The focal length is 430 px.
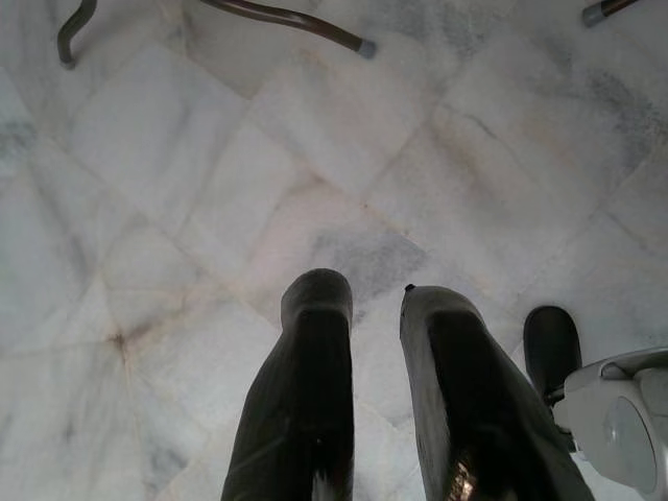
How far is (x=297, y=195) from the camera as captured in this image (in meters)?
0.74

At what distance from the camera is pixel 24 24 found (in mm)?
936

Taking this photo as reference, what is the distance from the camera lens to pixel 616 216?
0.62 metres

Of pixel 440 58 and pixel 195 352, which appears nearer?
pixel 440 58

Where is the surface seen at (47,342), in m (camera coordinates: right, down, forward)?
(-0.598, 0.195, 0.877)

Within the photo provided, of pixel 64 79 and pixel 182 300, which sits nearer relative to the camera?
pixel 182 300

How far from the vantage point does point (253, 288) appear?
74.9cm

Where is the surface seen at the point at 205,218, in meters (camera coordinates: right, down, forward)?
(-0.243, -0.054, 0.784)

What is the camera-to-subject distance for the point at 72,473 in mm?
843

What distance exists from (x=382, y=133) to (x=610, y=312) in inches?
17.11

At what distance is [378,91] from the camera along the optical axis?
2.327 feet

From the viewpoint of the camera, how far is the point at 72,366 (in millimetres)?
855

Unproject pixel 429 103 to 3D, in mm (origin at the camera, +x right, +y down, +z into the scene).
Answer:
(147, -232, 688)

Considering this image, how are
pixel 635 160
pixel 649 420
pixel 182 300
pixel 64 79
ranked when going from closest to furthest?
pixel 649 420, pixel 635 160, pixel 182 300, pixel 64 79

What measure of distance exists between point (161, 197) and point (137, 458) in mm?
495

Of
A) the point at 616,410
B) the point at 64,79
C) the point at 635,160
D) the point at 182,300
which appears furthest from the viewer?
the point at 64,79

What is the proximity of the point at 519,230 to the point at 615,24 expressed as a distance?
13.06 inches

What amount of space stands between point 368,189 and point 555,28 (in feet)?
1.22

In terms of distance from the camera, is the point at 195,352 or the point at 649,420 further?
the point at 195,352

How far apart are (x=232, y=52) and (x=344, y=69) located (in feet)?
0.75

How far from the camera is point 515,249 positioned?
0.65 metres

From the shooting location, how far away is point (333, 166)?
0.72 meters

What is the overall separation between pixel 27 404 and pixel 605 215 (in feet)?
3.70
